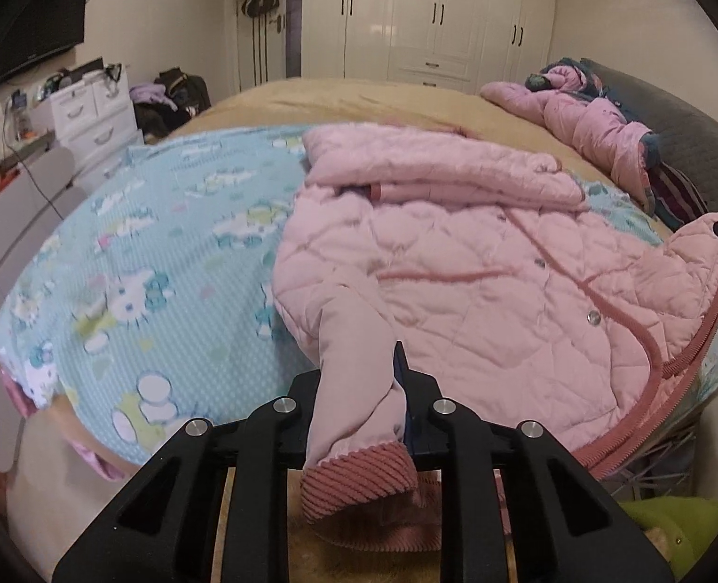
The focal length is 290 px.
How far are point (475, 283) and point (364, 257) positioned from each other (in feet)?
0.33

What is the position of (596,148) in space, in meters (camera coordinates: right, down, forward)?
(0.898, -0.530, 0.713)

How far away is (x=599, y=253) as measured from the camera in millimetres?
294

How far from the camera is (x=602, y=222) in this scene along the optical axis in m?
0.37

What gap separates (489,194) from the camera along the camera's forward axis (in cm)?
35.6

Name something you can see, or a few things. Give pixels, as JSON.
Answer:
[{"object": "bed", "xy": [364, 100]}]

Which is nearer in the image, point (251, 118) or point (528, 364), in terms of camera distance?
point (528, 364)

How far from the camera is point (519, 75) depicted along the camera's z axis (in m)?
1.90

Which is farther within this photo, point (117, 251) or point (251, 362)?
point (117, 251)

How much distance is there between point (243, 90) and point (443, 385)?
3.63 metres

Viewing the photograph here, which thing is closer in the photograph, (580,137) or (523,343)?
(523,343)

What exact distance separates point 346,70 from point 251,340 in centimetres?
274.6

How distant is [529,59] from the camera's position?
68.89 inches

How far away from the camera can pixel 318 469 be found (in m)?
0.06

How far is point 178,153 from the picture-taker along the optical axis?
49.7 cm

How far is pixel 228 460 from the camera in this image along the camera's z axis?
65mm

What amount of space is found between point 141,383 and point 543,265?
40.7 cm

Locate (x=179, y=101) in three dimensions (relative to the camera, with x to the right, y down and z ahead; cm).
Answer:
(-127.4, -131.7, 141.5)
